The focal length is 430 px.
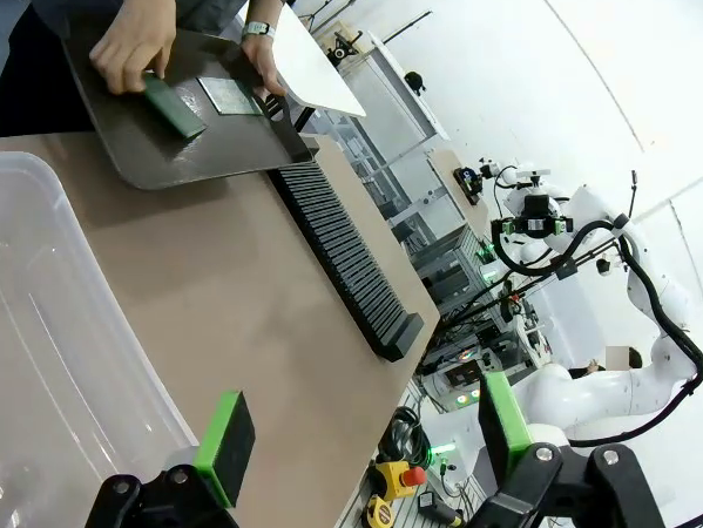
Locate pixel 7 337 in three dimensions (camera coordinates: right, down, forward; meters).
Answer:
(-0.294, 0.061, 0.275)

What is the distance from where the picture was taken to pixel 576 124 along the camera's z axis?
355.9 centimetres

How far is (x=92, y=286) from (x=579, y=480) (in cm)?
32.9

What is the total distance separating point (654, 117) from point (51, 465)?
4.649 metres

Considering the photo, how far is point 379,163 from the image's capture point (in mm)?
4036

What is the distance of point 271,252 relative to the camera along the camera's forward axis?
0.668 m

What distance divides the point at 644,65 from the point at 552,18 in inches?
40.60

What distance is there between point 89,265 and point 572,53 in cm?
435.3

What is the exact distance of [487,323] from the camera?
255.4 cm

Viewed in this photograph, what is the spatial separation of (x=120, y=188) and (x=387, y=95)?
12.204ft

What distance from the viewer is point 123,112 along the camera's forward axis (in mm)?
423

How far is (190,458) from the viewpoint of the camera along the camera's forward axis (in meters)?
0.110

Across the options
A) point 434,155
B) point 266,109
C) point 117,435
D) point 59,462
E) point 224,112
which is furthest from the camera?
point 434,155

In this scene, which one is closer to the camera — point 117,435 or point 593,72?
point 117,435

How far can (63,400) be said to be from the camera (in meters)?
0.295

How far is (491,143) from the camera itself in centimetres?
390.4

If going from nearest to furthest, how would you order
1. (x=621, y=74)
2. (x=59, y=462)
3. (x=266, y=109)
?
1. (x=59, y=462)
2. (x=266, y=109)
3. (x=621, y=74)

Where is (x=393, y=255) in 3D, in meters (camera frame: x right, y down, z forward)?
(0.108, -0.023, 1.083)

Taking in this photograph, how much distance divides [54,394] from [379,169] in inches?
150.64

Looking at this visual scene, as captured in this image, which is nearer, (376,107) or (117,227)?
(117,227)

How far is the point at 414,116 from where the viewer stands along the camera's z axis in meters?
3.411

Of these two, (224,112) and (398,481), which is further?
(398,481)

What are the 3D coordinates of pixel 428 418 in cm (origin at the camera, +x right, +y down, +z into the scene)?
(19.6, 38.9, 101.6)
